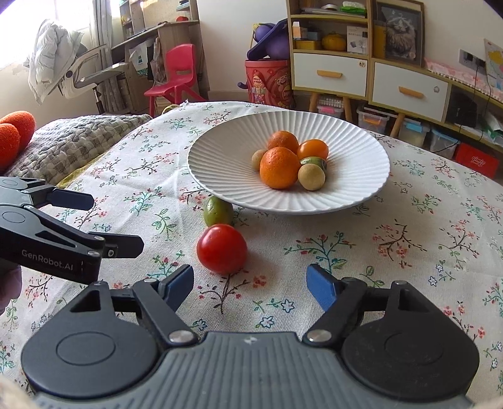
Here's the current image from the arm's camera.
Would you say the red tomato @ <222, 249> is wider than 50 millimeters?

no

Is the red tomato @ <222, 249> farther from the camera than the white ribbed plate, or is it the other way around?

the white ribbed plate

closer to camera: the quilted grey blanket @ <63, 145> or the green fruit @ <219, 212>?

the green fruit

